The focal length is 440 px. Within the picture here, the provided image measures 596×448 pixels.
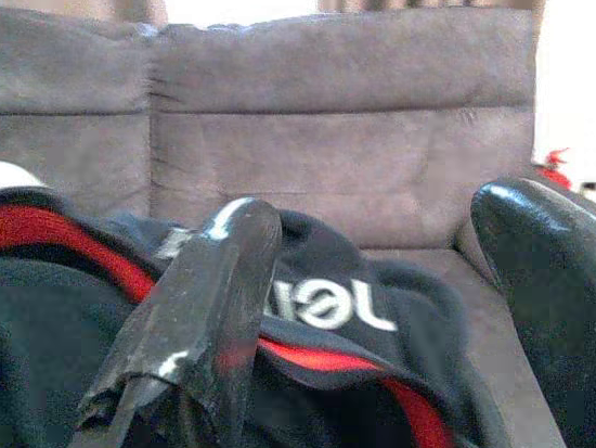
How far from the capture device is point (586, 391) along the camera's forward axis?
0.065 m

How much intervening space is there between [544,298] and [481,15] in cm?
107.3

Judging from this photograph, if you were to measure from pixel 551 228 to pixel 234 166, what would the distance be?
0.871m

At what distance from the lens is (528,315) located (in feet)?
0.269

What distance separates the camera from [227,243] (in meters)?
0.074

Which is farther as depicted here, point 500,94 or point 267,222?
point 500,94

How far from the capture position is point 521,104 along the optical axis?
0.988 m

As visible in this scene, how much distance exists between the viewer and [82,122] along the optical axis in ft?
2.977

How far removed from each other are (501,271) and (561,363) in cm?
2.4

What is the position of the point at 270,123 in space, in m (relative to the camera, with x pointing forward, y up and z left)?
(0.931, 0.212, 0.057)

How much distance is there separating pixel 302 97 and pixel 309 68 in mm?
60

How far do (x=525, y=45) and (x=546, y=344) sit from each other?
43.17 inches

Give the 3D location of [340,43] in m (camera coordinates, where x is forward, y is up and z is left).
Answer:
(0.934, 0.380, -0.091)

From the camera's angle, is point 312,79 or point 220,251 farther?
point 312,79

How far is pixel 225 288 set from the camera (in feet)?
0.217

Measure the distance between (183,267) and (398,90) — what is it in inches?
37.51

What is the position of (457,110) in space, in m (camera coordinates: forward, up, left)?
(0.967, 0.251, -0.353)

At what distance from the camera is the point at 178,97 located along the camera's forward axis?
93.1 centimetres

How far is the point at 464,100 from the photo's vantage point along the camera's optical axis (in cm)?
96.4

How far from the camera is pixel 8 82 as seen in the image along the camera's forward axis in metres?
0.881

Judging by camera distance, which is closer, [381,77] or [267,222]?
[267,222]
